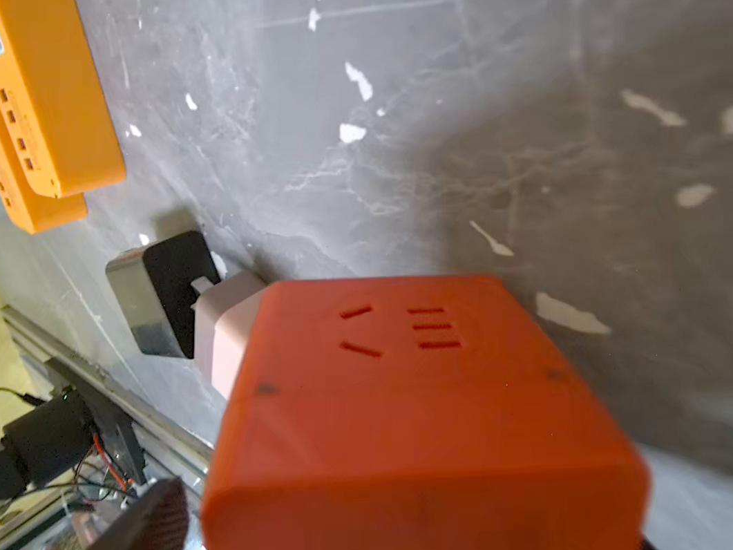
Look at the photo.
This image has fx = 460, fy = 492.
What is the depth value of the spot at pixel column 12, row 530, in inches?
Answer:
35.4 inches
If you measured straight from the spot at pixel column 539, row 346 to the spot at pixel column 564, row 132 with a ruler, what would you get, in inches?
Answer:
1.6 inches
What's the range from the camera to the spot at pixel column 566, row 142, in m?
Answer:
0.097 metres
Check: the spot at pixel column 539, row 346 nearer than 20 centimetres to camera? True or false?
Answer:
True
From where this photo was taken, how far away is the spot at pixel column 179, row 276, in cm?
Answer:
19.2 centimetres
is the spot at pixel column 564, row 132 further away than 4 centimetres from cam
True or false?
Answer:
True
